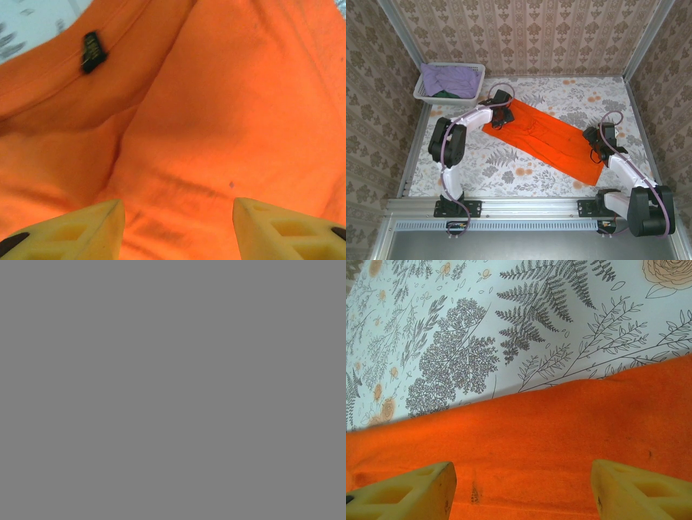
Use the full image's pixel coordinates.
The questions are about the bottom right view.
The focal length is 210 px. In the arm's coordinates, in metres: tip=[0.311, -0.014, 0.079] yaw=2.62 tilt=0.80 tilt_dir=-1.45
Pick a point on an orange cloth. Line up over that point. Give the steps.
Orange cloth: pixel (551, 439)
Going straight down, the gripper lands at: (571, 452)
Error right in the image ~ -0.014 m
Error up in the image ~ 0.009 m
Image right, in the arm's axes = (cos(yaw), sin(yaw)) = (cos(2.62), sin(2.62)) = (-0.867, 0.498)
Image up, in the arm's axes = (-sin(yaw), cos(yaw)) = (-0.498, -0.867)
Move = error right * image right + error up * image up = -0.014 * (-0.867, 0.498) + 0.009 * (-0.498, -0.867) = (0.008, -0.015) m
Target = tip + move = (0.311, -0.014) + (0.008, -0.015) = (0.319, -0.029) m
Distance to move = sqrt(0.008**2 + (-0.015)**2) = 0.017 m
Lined up already (within 0.02 m)? 0.017 < 0.02, so yes
